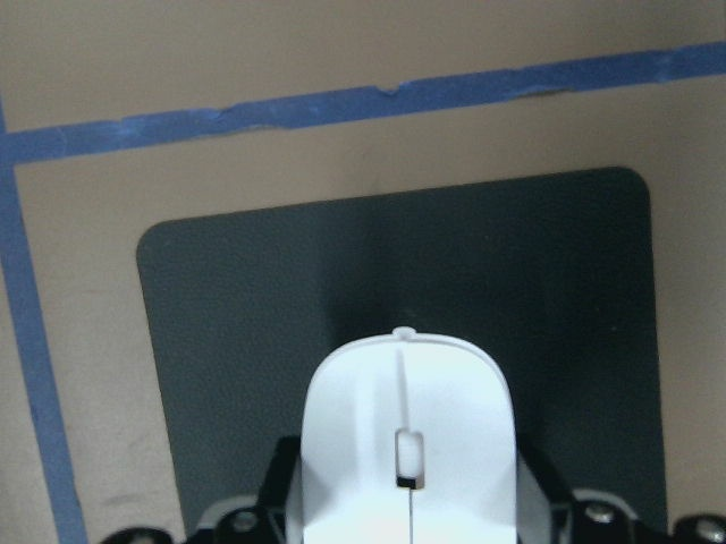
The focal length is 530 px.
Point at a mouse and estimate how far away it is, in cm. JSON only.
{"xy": [404, 442], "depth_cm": 13.5}
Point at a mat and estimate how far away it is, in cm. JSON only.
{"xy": [226, 295], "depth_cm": 17.5}
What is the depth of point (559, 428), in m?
0.180
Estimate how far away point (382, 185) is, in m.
0.172
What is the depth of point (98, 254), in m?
0.174
